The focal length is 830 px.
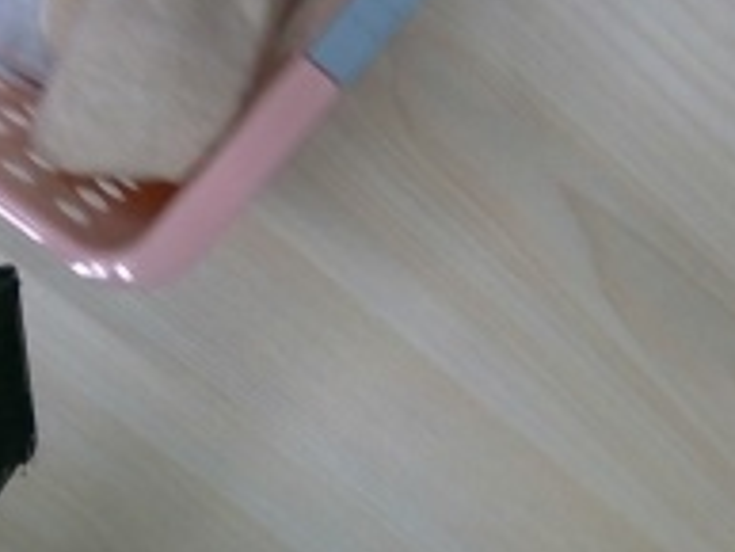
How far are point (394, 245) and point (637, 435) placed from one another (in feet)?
0.349

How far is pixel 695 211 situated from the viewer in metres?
0.267

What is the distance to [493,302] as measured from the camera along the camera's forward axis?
0.884ft

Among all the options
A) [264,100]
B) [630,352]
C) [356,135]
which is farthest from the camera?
[630,352]

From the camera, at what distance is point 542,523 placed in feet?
0.949

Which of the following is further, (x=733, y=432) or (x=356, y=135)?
(x=733, y=432)

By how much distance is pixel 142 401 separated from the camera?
10.60 inches

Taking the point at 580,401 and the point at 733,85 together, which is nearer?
the point at 733,85

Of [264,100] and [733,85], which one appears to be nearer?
[264,100]

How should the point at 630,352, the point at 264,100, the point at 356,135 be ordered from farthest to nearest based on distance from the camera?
the point at 630,352
the point at 356,135
the point at 264,100

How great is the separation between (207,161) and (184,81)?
0.119 feet

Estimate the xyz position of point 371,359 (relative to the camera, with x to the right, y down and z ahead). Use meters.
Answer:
(0.001, 0.027, 0.271)

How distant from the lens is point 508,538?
0.290 meters

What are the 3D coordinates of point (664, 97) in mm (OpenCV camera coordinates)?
(92, -56, 257)

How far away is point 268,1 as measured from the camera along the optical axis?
20.3 cm

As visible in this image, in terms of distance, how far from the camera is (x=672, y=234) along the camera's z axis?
26.8cm

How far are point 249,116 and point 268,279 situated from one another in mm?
99

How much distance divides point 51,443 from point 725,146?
0.237 m

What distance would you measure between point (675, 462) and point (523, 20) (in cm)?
15.7

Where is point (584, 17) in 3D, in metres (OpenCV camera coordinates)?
(0.066, -0.079, 0.250)

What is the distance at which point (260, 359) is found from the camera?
0.882ft

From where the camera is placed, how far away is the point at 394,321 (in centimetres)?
26.9

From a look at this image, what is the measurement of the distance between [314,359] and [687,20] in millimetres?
157
